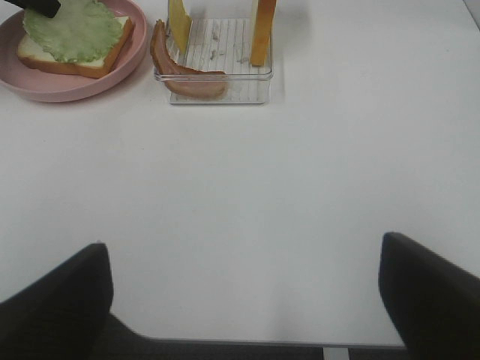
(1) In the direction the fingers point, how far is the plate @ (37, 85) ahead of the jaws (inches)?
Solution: ~14.6 inches
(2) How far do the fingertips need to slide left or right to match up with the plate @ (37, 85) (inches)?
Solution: left: 9.4 inches
